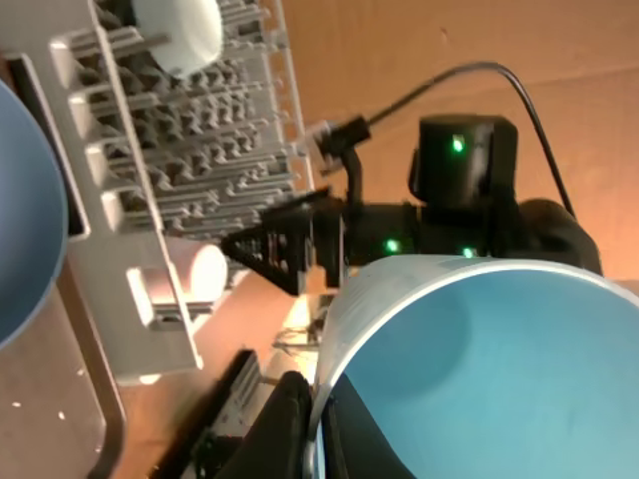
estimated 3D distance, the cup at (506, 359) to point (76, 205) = 0.351 m
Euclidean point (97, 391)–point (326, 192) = 0.290 m
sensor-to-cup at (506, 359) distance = 0.137 m
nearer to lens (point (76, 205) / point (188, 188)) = point (76, 205)
